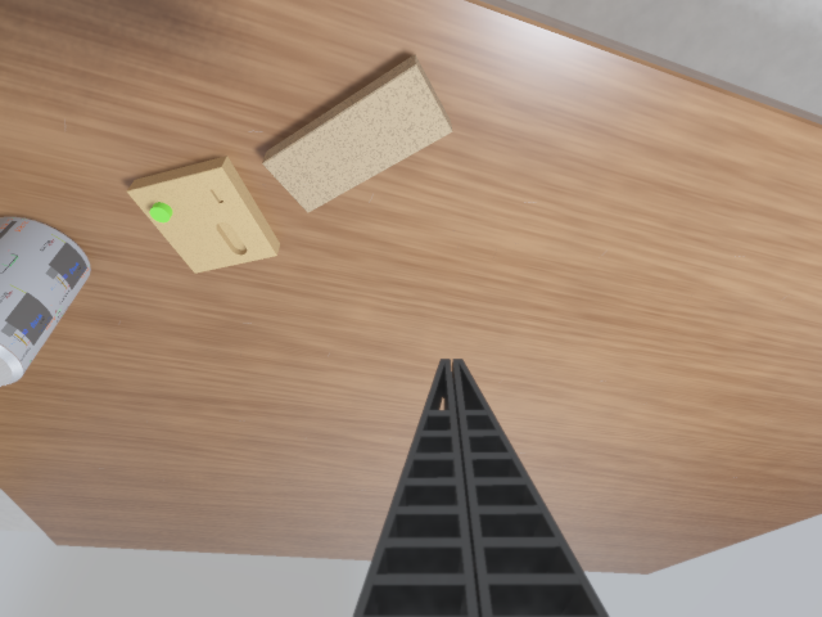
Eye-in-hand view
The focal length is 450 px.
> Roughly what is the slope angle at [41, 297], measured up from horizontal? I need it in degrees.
90
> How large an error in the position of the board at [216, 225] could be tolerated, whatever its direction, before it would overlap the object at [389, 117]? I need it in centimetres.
2.8
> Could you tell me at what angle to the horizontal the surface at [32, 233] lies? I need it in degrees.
90
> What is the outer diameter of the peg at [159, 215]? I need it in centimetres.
1.3
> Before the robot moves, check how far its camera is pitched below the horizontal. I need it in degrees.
42
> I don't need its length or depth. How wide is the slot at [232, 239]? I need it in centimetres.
1.2
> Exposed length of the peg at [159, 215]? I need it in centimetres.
0.6
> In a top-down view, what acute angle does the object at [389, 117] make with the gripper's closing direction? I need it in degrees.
30
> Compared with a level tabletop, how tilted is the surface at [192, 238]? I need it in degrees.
0
